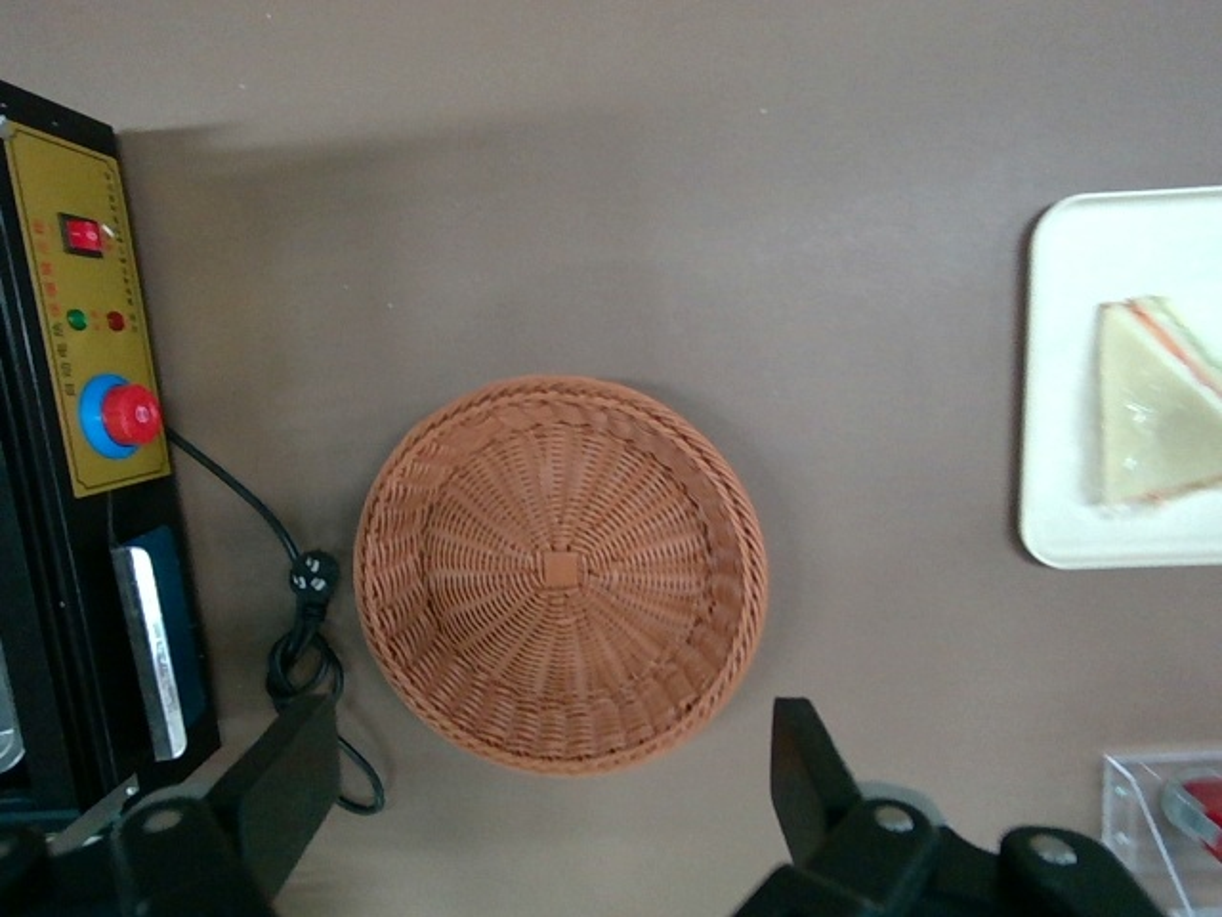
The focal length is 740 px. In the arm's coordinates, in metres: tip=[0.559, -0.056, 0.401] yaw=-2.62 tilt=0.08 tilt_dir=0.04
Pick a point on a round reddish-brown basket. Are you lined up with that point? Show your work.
Round reddish-brown basket: at (562, 568)
Where the gripper would land: (633, 471)
Offset right in the picture ≈ -0.055 m
Offset up in the picture ≈ -0.075 m
Picture right, in the arm's axes = (cos(yaw), sin(yaw)) = (cos(-2.62), sin(-2.62)) = (-0.867, -0.498)
Picture up, in the arm's axes = (-sin(yaw), cos(yaw)) = (0.498, -0.867)
Move = offset right × picture right + offset up × picture up = -0.055 × (-0.867, -0.498) + (-0.075) × (0.498, -0.867) = (0.010, 0.092) m
New position = tip + move = (0.559, -0.056) + (0.010, 0.092) = (0.569, 0.036) m
Length of the move = √(0.010² + 0.092²) = 0.093 m
Lined up (within 0.02 m)? 0.093 ≥ 0.02, so no
